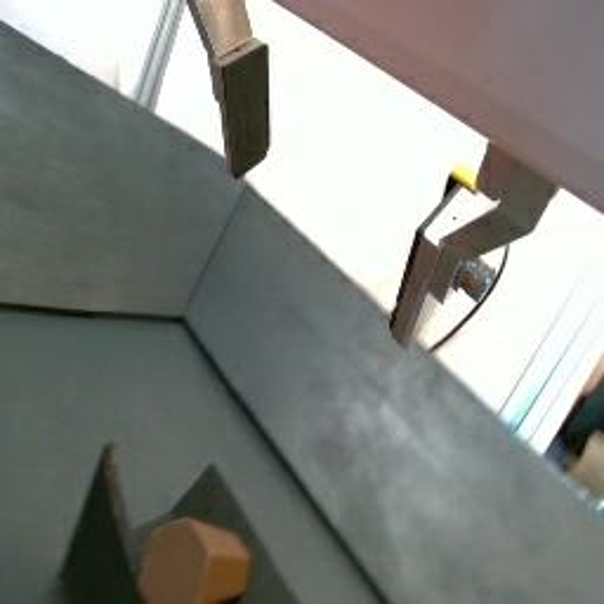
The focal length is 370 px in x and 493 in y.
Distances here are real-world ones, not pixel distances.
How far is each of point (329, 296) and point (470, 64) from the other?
437 millimetres

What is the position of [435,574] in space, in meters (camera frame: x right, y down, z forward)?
(0.131, 0.188, 0.340)

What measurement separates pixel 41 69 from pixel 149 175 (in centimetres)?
13.4

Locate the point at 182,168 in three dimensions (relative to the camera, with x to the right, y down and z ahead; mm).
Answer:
(-157, -143, 517)

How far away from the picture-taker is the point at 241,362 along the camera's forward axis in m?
0.457

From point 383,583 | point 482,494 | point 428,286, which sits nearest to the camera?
point 428,286

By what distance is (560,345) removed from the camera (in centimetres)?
47.0

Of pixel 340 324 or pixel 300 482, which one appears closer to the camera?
pixel 300 482

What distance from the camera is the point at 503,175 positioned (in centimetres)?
9.0

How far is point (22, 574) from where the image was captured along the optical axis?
0.203 metres

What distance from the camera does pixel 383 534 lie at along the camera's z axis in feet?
1.174

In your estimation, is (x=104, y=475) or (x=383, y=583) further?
(x=383, y=583)

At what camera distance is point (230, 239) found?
0.563 m

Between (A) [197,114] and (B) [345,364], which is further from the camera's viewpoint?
(A) [197,114]

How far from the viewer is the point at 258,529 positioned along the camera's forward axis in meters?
0.321

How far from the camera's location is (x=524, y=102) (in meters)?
0.063

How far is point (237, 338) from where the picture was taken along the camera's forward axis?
0.475 meters

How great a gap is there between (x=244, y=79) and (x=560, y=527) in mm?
423

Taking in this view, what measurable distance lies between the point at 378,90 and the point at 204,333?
1.470 ft

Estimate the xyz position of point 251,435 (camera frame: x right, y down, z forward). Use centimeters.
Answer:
(-4.9, 10.9, 41.2)

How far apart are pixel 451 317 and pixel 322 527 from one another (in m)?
0.315

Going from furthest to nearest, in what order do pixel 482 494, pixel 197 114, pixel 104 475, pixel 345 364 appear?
pixel 197 114 > pixel 345 364 > pixel 482 494 > pixel 104 475

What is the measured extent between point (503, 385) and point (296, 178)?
443mm
